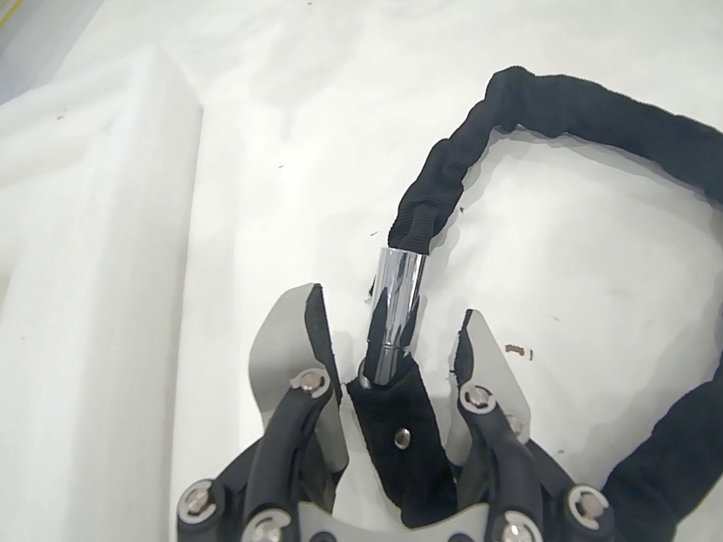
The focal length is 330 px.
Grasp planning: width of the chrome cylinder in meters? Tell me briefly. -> 0.016 m, roughly.
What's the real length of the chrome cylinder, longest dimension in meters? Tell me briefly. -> Best guess, 0.050 m.
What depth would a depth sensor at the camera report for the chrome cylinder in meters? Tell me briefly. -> 0.115 m.
